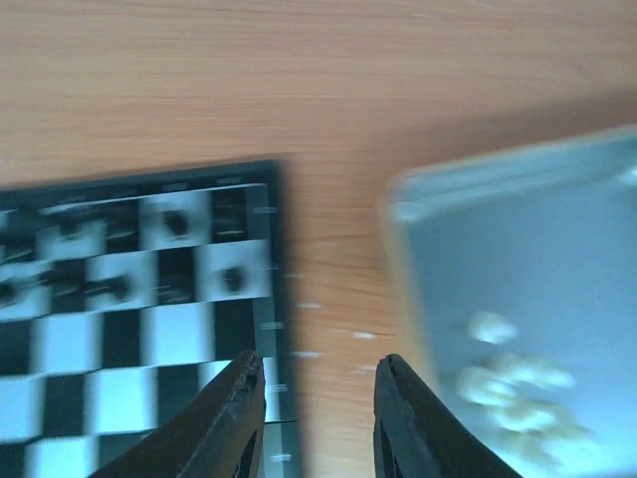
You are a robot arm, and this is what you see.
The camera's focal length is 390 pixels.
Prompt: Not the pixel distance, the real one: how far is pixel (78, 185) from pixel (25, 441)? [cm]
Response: 14.2 cm

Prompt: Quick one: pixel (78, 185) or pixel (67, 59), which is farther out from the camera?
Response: pixel (67, 59)

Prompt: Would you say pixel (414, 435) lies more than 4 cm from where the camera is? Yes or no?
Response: yes

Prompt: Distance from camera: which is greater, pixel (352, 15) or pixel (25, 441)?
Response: pixel (352, 15)

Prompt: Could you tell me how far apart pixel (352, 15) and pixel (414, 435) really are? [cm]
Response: 26.8 cm

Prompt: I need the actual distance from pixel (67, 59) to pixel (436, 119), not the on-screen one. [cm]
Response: 25.7 cm

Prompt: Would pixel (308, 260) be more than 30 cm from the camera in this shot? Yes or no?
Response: no

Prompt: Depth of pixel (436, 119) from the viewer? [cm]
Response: 24.0 cm

